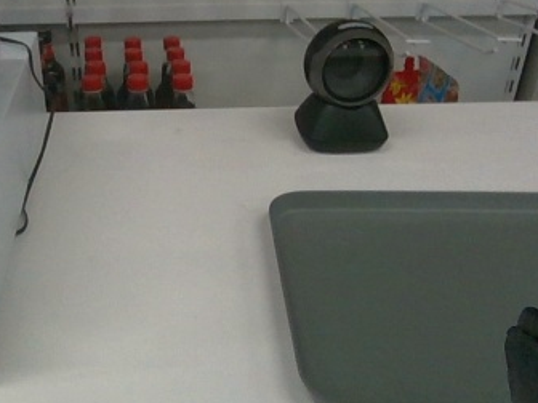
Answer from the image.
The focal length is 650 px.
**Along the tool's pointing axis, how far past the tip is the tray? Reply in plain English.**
Projected onto the approach axis, the distance from the fingertips to the tray comes to 31.3 cm.

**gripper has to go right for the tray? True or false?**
true

